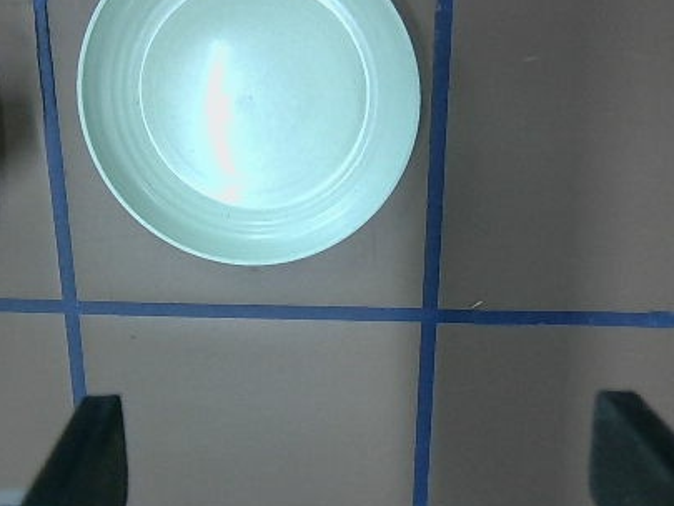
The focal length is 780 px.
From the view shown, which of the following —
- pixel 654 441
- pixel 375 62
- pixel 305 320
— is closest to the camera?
pixel 654 441

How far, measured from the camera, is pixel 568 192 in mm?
478

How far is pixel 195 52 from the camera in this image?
0.45 m

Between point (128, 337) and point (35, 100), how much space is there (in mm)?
167

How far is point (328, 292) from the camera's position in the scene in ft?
1.66

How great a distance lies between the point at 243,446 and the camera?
55.0cm

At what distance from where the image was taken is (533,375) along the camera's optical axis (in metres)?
0.52

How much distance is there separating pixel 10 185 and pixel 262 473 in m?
0.26

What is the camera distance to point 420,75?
0.46 metres

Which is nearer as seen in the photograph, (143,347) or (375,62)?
(375,62)

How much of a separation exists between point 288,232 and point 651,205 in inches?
8.68

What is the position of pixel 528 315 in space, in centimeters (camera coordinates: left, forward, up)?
(-12.2, 50.7, -4.0)

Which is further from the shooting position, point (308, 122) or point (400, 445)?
point (400, 445)

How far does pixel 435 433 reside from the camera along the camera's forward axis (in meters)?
0.54

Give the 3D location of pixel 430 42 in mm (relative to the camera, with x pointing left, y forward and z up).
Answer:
(-54, 450, 122)

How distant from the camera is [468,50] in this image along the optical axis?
0.45 metres

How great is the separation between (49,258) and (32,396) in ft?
0.35

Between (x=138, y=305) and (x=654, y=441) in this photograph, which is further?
(x=138, y=305)

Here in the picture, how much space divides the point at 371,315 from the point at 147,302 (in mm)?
149

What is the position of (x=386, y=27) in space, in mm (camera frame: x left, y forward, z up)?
(-28, 430, 126)

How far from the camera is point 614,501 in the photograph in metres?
0.14

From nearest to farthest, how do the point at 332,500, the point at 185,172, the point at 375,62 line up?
the point at 375,62 < the point at 185,172 < the point at 332,500

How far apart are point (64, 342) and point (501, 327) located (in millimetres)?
294
